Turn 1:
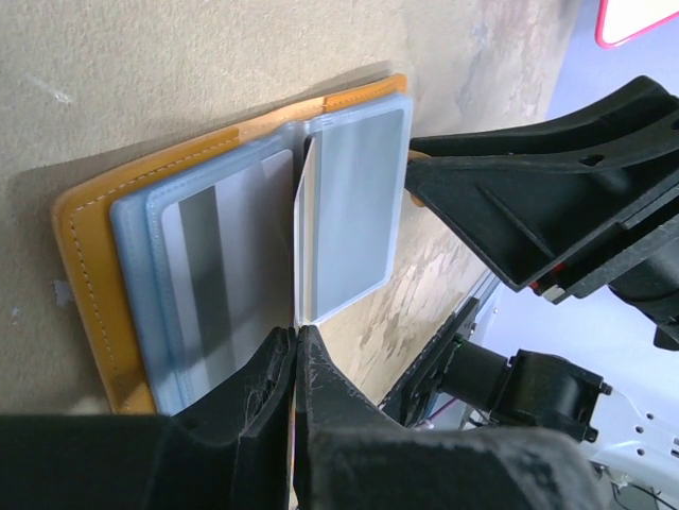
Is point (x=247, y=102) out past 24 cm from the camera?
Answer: No
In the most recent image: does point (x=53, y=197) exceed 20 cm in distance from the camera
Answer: No
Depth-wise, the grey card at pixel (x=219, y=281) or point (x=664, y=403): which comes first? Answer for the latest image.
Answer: The grey card at pixel (x=219, y=281) is in front.
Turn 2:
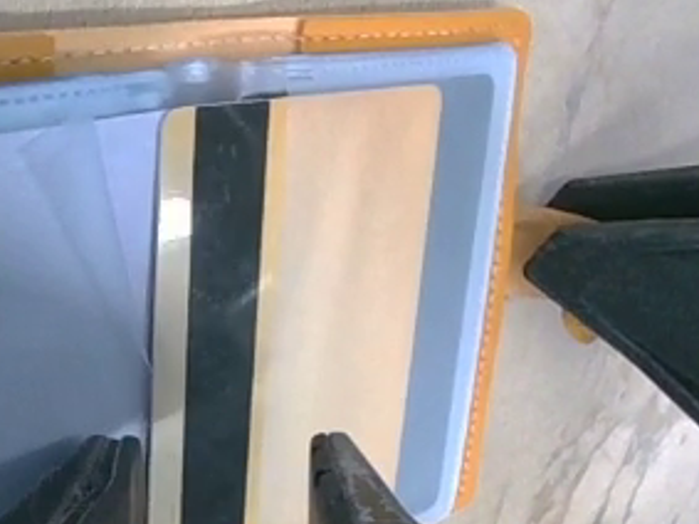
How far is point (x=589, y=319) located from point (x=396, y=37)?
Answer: About 7.2 cm apart.
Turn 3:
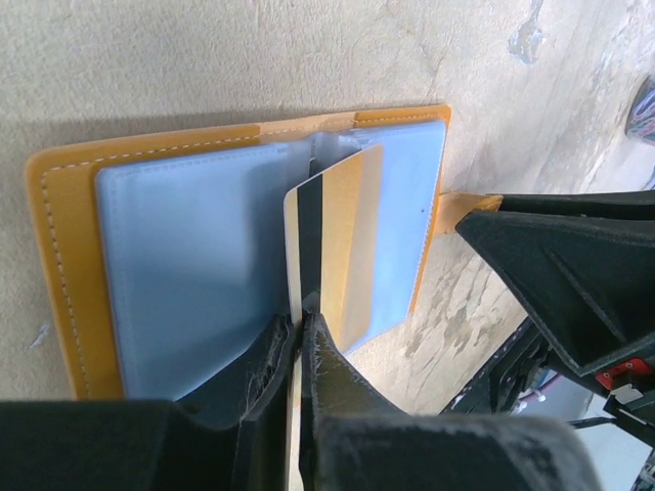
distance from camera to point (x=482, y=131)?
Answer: 21.7 cm or so.
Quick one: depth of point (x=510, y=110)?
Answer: Approximately 22.8 cm.
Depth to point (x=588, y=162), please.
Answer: I'd estimate 34.9 cm.
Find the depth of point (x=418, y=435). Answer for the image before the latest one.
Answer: Maybe 20.5 cm.
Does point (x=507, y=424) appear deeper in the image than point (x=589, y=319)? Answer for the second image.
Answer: Yes
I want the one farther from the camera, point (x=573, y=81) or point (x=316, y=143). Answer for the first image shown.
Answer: It's point (x=573, y=81).
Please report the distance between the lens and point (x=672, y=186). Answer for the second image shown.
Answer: Somewhere near 22.3 cm.
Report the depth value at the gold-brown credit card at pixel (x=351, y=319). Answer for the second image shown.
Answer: The depth is 18.1 cm.
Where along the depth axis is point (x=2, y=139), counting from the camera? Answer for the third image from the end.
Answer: It's roughly 8.4 cm from the lens.
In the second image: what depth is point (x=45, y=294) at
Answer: 13.4 cm from the camera.
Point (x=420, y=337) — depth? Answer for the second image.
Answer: Roughly 19.5 cm.
